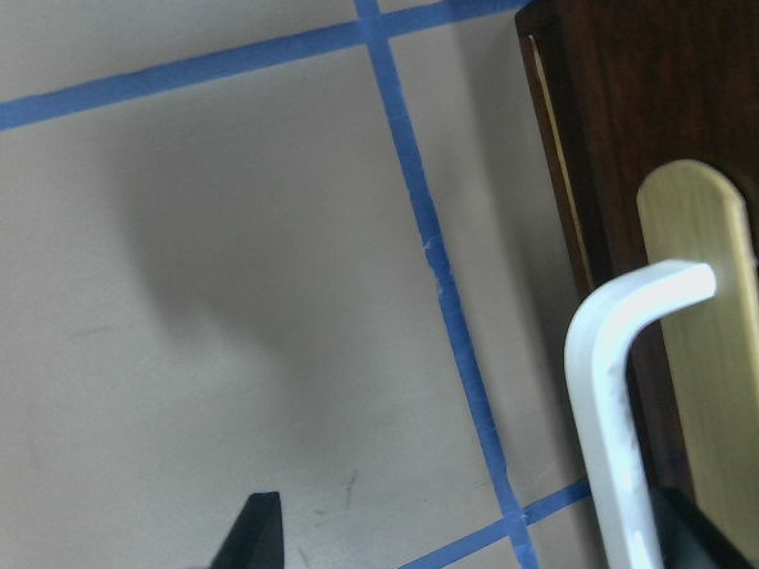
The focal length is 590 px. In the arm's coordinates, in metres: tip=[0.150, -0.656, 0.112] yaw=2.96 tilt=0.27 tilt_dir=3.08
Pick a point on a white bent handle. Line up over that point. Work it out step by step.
White bent handle: at (614, 404)
Spot straight below the gripper: (375, 397)
Offset right in the picture ≈ 0.037 m
Offset up in the picture ≈ 0.028 m
Picture right, in the arm's axes = (cos(yaw), sin(yaw)) = (cos(2.96), sin(2.96)) = (-0.984, 0.181)
Picture up, in the arm's axes = (-sin(yaw), cos(yaw)) = (-0.181, -0.984)
Move = offset right × picture right + offset up × picture up = 0.037 × (-0.984, 0.181) + 0.028 × (-0.181, -0.984) = (-0.041, -0.021) m
New position = tip + move = (0.150, -0.656) + (-0.041, -0.021) = (0.109, -0.677) m
Length of the move = √((-0.041)² + (-0.021)²) = 0.046 m
Lined up to begin with (within 0.02 m)? 0.046 ≥ 0.02, so no
